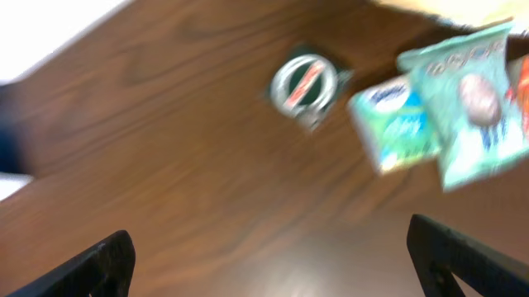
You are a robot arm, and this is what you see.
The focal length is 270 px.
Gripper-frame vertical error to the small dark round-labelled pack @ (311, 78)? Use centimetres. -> 2.3 centimetres up.
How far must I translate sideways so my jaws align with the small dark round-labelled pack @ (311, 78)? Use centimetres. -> 4.7 centimetres to the right.
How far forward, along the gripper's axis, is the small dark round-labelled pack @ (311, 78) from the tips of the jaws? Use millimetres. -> About 195 millimetres.
